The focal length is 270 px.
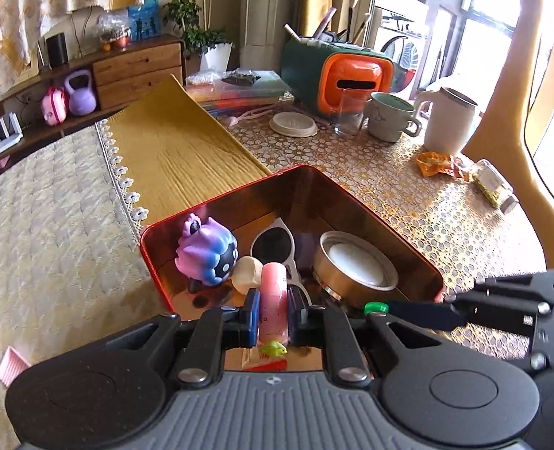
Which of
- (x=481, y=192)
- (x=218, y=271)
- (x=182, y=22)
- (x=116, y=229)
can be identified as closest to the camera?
(x=218, y=271)

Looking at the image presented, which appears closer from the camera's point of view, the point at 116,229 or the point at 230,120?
the point at 116,229

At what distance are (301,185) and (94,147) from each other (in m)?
0.365

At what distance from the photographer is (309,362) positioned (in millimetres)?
195

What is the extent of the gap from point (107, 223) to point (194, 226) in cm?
14.9

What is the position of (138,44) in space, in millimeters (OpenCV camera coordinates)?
(-781, -1033, 1154)

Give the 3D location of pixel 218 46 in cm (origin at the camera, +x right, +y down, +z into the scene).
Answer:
(-33.1, -103.2, 131.0)

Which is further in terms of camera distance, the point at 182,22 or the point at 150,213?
the point at 182,22

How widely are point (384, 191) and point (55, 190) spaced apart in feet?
1.572

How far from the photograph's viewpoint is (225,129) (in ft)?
1.324

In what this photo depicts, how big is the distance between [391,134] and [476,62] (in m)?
2.603

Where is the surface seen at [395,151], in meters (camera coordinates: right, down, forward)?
(0.213, -0.132, 0.447)

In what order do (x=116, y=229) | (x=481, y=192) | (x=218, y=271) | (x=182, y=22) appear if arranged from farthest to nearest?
1. (x=182, y=22)
2. (x=481, y=192)
3. (x=116, y=229)
4. (x=218, y=271)

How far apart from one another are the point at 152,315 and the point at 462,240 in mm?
379

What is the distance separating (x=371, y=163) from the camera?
408 millimetres

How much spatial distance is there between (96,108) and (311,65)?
1.369 m

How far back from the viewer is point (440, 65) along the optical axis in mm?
1911

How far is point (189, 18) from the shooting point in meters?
1.210

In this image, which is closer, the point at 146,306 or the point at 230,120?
the point at 146,306

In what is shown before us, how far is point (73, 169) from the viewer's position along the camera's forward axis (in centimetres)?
33.5

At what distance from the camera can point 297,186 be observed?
0.283 m

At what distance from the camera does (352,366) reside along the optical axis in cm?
6.1

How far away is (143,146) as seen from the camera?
38.6 centimetres
